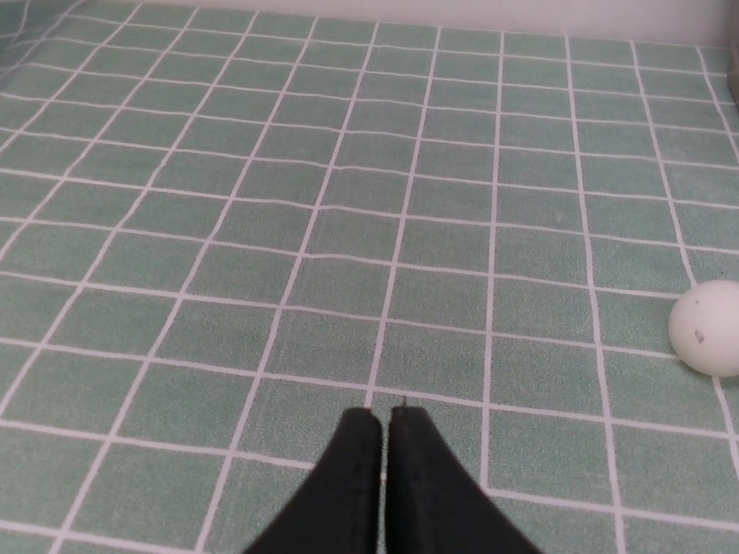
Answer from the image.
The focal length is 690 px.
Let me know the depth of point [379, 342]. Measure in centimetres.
Around 30.6 cm.
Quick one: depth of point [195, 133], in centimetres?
Around 42.0 cm.
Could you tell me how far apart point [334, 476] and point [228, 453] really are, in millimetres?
Around 185 mm.
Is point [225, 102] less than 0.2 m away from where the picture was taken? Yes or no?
No.
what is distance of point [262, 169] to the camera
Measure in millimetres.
Around 395 mm.
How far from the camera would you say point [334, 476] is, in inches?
Around 3.5 in.
